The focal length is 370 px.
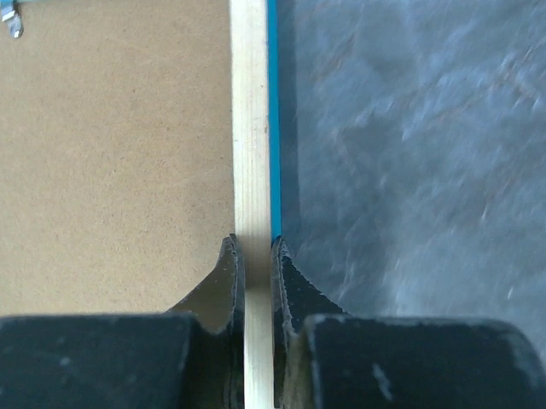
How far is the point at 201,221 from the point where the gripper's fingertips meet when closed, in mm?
31

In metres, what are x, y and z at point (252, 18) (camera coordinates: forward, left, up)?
(0.138, 0.008, 0.070)

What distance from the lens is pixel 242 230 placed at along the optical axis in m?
0.14

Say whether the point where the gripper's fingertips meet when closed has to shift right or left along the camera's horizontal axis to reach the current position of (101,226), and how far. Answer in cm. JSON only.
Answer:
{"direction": "left", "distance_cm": 7.6}

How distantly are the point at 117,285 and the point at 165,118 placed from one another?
81 millimetres

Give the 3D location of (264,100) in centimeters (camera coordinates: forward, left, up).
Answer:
(13.8, 0.3, 3.9)

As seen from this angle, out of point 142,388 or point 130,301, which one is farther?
point 130,301

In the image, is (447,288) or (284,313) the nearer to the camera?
(284,313)

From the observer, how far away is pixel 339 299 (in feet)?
0.51

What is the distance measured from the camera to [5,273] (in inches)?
7.22

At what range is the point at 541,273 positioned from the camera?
0.461 ft

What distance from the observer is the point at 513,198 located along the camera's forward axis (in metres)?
0.14

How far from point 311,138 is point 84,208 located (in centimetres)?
11.2

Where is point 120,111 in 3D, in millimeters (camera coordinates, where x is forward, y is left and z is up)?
(168, 70, 43)

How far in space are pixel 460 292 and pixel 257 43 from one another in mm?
125

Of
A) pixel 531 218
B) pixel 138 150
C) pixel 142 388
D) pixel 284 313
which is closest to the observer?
pixel 142 388

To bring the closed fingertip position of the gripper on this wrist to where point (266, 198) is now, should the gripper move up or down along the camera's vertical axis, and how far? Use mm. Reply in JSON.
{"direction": "up", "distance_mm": 20}

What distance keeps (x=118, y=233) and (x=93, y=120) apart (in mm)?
54

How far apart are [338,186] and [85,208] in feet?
0.39

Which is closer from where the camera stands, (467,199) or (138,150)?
(467,199)

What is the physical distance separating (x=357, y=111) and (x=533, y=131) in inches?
2.59

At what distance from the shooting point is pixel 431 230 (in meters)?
0.15

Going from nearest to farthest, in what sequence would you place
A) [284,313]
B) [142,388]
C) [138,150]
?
1. [142,388]
2. [284,313]
3. [138,150]

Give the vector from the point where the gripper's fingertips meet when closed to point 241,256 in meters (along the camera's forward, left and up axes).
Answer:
(-0.029, 0.006, 0.000)

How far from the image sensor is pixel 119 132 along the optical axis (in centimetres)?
16.9

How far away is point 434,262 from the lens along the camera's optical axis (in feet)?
0.49

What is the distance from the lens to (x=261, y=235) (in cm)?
13.9
